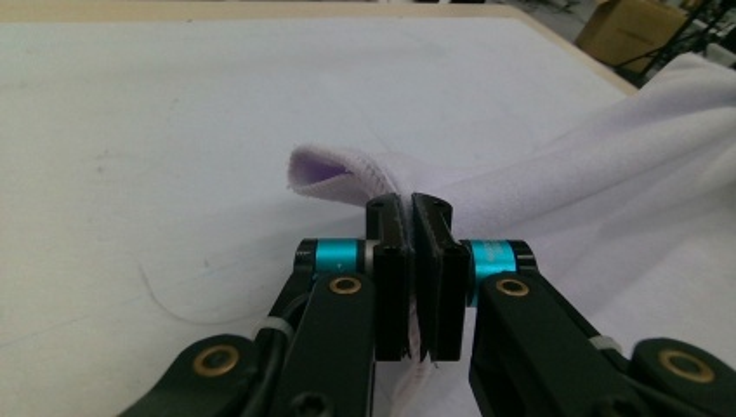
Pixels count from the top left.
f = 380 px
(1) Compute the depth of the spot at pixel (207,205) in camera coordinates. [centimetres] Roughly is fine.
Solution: 17 centimetres
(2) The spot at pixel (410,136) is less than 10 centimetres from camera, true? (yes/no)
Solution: no
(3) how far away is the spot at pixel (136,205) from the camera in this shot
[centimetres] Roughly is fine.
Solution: 17 centimetres
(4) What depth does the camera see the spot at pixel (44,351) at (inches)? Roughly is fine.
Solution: 5 inches
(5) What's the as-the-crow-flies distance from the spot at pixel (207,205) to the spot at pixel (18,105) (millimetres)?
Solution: 110 millimetres
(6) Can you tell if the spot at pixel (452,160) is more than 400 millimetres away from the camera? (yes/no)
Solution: no
